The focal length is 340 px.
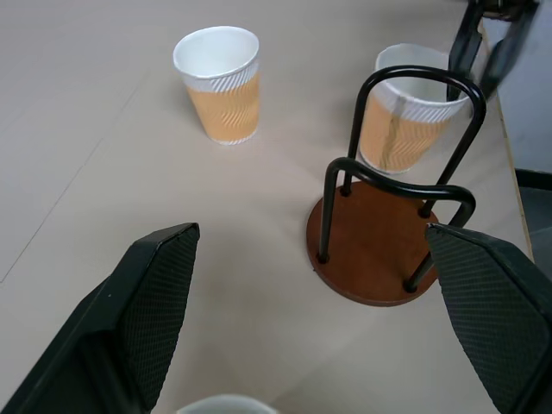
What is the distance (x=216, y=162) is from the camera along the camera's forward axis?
1.074 ft

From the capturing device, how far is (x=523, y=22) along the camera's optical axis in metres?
0.222

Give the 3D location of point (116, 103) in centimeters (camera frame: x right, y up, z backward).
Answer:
(-18.1, 11.9, -38.3)

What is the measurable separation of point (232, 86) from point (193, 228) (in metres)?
0.207

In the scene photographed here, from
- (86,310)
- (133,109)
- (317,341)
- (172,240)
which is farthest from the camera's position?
(133,109)

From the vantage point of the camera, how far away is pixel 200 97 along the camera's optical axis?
28.7 cm

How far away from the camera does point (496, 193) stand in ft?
0.958

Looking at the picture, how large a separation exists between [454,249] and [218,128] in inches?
10.45

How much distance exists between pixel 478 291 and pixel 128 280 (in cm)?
7.7

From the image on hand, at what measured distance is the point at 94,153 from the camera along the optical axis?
0.343 metres

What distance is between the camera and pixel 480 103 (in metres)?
0.178

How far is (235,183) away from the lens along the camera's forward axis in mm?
313

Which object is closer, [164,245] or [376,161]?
[164,245]

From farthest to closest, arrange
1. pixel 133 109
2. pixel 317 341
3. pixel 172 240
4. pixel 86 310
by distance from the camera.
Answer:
pixel 133 109 → pixel 317 341 → pixel 172 240 → pixel 86 310

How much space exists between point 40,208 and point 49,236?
3.6 cm

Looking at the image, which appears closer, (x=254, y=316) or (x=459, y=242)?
(x=459, y=242)

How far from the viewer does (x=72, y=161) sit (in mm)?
339

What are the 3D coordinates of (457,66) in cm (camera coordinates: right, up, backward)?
(14.3, 11.1, -26.5)

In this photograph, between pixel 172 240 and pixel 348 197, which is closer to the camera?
pixel 172 240

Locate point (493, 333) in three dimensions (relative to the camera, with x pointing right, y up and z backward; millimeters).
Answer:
(47, -27, -73)

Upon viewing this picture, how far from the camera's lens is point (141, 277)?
67mm

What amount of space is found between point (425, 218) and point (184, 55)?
24.6 centimetres

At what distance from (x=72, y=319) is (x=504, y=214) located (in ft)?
1.038
